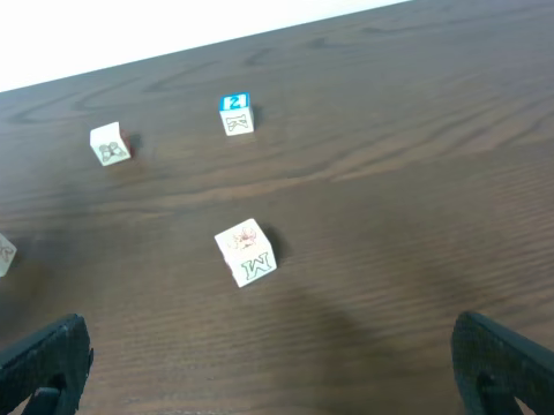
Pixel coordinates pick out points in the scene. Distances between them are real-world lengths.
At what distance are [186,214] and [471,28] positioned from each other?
0.42 metres

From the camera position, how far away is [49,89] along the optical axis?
53.6cm

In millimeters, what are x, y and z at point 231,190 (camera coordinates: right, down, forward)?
(-41, -15, 331)

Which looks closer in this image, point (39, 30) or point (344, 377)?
point (344, 377)

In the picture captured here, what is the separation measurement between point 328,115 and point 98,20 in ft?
1.25

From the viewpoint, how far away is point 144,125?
16.84 inches

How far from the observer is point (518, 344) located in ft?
0.24

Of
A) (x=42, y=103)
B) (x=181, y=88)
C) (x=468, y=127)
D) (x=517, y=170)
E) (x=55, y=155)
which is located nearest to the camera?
(x=517, y=170)

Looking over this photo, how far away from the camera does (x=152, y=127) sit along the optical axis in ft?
1.38

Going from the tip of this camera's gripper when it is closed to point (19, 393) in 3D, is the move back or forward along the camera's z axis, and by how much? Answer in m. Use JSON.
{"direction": "back", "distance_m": 0.022}

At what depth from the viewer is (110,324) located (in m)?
0.26

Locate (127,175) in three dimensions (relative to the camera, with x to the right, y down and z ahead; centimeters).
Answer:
(-14.9, -3.2, 36.8)

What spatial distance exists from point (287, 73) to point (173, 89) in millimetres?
148

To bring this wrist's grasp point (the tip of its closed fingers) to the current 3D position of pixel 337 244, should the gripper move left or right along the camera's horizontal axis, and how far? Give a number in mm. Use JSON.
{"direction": "right", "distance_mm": 47}

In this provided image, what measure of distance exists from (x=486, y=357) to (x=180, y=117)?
0.41 meters

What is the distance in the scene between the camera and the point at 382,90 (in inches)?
15.90

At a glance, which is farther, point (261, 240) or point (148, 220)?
point (148, 220)

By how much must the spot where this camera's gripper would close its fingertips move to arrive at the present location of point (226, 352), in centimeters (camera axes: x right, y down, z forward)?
(-2.8, 5.6, 13.7)

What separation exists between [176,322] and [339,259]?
0.395ft

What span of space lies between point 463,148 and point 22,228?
40.2 cm

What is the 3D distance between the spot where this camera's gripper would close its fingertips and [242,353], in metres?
0.15

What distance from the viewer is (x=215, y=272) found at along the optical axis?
274 mm

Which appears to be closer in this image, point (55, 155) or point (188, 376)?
point (188, 376)

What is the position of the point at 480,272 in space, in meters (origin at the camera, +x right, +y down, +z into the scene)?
(0.131, 0.042, 0.244)

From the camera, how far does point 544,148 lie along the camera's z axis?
1.023 ft

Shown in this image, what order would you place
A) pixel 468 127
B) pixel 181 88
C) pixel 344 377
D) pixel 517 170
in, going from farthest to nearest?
pixel 181 88
pixel 468 127
pixel 517 170
pixel 344 377

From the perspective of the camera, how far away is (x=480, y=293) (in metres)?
0.23
